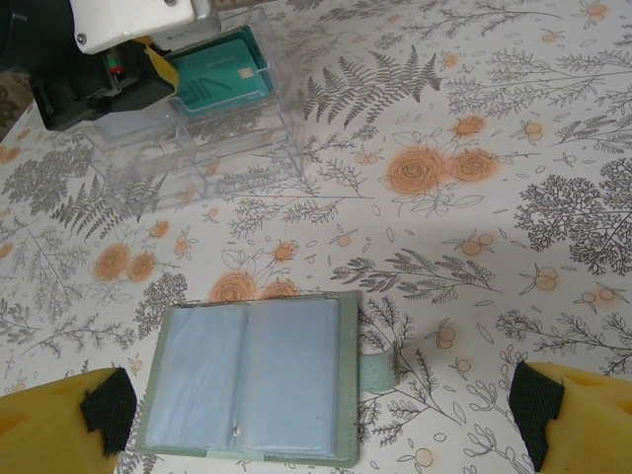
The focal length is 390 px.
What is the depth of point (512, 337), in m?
0.222
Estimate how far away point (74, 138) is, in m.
0.504
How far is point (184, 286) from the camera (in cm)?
32.2
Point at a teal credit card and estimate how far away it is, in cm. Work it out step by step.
Position in the image: (220, 76)
Edge pixels: (210, 47), (228, 107)
Apparent span = √((228 − 210)² + (107 − 47)²) = 63 px
Real span ≈ 5.0 cm
Depth = focal length × real span ÷ apparent span = 390 × 5.0 ÷ 63 = 31.0 cm
